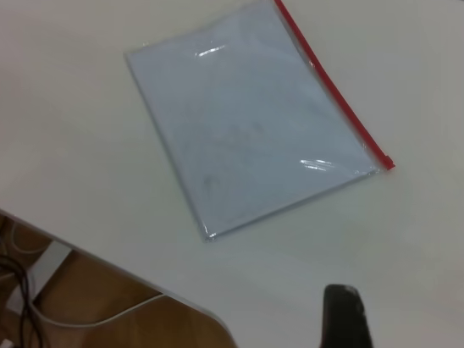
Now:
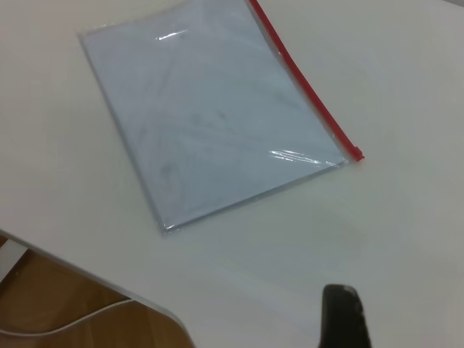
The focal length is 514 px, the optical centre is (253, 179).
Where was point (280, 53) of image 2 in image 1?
[312, 65]
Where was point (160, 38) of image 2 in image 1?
[199, 54]
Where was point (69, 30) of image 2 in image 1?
[115, 49]
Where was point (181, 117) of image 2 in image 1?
[220, 130]
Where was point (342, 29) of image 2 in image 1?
[372, 39]
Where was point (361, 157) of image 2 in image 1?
[392, 165]
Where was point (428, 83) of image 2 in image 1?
[457, 91]
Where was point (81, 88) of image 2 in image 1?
[128, 105]
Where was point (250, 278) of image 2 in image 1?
[287, 282]
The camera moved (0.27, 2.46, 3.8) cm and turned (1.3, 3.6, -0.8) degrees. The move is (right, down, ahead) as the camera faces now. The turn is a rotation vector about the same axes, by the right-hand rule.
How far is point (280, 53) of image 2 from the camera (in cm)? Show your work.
In image 1: (312, 65)
Lens distortion: small
Corrected for the turn = (312, 65) rotated by (-1.3, -3.6, 0.8) degrees = (281, 78)
Disparity in y = 78 - 53 = 25 px
Pixels from centre = 78 - 179 = -101 px
Depth = (focal length * move down - pixels from centre * move ahead) / disparity = (514 * 2.46 - (-101) * 3.8) / 25 = (1264.44 - (-383.8)) / 25 = 1648.24 / 25 = 65.9 cm
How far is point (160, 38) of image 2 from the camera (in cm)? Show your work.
In image 1: (199, 54)
Lens distortion: small
Corrected for the turn = (199, 54) rotated by (-1.3, -3.6, 0.8) degrees = (168, 64)
Disparity in y = 64 - 38 = 26 px
Pixels from centre = 64 - 179 = -115 px
Depth = (focal length * move down - pixels from centre * move ahead) / disparity = (514 * 2.46 - (-115) * 3.8) / 26 = (1264.44 - (-437)) / 26 = 1701.44 / 26 = 65.4 cm
